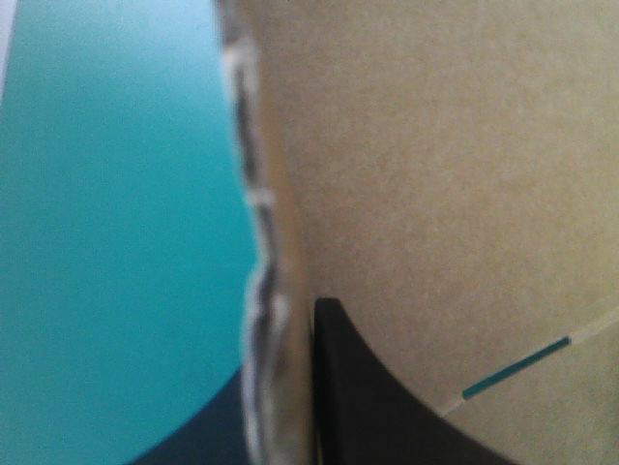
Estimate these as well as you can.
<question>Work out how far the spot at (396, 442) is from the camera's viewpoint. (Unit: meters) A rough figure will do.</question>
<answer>0.06 meters</answer>
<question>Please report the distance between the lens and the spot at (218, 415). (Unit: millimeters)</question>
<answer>71 millimeters</answer>
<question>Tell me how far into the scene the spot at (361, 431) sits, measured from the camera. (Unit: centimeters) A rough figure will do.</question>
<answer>6 centimeters</answer>
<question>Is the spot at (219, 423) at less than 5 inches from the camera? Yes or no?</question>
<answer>Yes</answer>
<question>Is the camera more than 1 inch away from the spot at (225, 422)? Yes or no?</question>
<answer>Yes</answer>
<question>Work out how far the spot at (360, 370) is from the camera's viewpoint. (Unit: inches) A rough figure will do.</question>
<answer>3 inches</answer>
